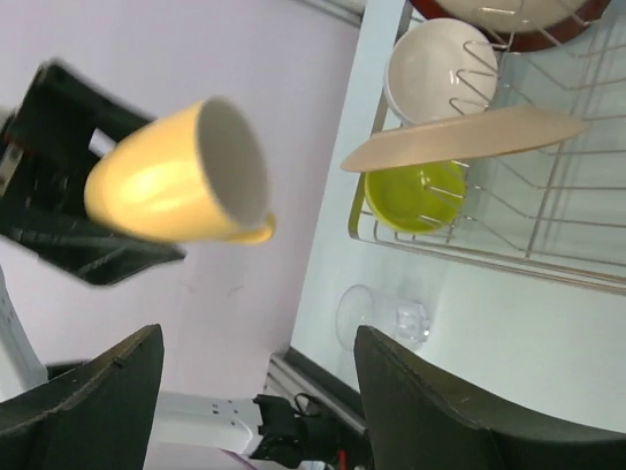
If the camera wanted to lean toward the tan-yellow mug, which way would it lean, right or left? left
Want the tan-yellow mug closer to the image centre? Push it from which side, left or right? left
